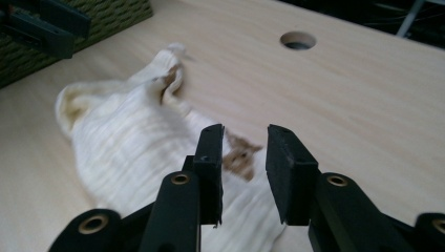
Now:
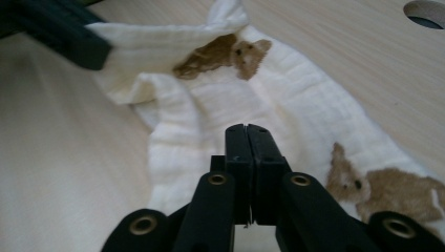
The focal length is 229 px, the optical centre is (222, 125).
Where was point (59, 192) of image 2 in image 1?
[30, 191]
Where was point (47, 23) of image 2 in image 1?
moved
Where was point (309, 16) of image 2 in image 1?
[215, 50]
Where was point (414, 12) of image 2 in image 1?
[290, 39]
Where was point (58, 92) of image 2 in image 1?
[30, 126]
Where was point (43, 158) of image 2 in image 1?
[19, 171]
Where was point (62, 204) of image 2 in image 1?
[32, 198]
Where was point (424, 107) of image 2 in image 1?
[281, 103]
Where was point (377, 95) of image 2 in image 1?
[252, 99]
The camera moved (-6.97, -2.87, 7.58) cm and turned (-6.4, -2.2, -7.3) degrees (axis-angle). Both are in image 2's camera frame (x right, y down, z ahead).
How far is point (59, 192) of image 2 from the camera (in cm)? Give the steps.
Same point in image 1: (30, 191)
Lens distortion: small
Without the rotation = (30, 191) rotated by (6.4, 2.2, 7.3) degrees = (43, 140)
Disparity in y = 140 - 192 = -52 px
Pixels from centre = 140 - 125 = 15 px
Depth = (focal length · move down - pixels from centre · move ahead) / disparity = (229 · (-2.87) - 15 · 7.58) / (-52) = (-657.23 - 113.7) / (-52) = -770.93 / (-52) = 14.8 cm
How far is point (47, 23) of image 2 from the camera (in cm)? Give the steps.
Same point in image 1: it moved, so can't triangulate
Depth ≈ 12.1 cm
